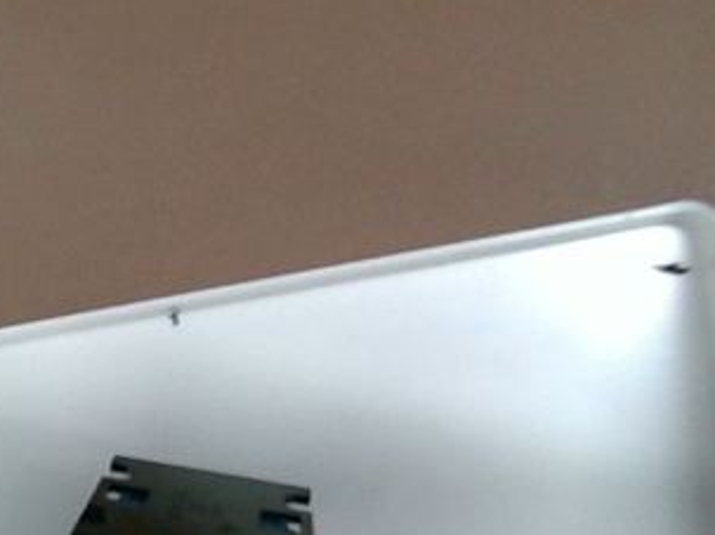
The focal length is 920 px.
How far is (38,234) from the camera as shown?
41.1 cm

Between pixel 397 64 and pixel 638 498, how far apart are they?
26.6cm

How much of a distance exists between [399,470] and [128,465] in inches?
2.05

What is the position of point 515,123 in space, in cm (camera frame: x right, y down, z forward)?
(6.3, -5.7, 39.0)

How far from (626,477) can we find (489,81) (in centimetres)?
25.3

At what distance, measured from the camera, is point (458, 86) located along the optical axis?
395 mm

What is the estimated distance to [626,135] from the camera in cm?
38.4

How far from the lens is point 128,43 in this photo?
41.6 centimetres

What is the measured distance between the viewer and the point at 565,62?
1.280ft

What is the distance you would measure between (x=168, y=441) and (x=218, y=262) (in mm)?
228

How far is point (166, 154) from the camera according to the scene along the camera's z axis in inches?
16.03

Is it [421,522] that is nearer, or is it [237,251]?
[421,522]

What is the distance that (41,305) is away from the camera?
1.332 ft

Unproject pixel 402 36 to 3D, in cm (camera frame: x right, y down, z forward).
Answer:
(1.7, -9.6, 40.0)

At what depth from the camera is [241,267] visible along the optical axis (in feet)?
1.302

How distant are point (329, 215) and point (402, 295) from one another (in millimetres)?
230

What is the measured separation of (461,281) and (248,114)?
0.844ft

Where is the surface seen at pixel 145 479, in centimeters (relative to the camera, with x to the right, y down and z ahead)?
(-3.5, 3.5, 14.5)

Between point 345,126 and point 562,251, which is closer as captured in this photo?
point 562,251

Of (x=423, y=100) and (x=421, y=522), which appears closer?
(x=421, y=522)

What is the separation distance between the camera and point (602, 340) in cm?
16.4
